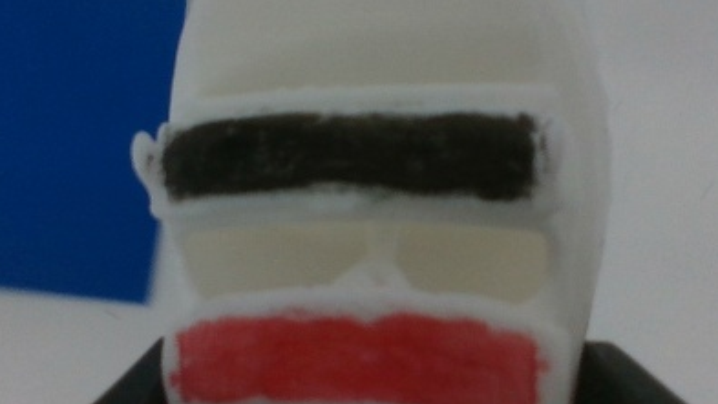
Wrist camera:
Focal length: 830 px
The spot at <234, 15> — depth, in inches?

4.3

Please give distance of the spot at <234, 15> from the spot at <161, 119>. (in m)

0.122

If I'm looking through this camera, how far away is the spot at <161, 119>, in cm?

22.6

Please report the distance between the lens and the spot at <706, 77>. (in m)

0.243

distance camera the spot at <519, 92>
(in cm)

10.2

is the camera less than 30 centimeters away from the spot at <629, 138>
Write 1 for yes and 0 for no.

1

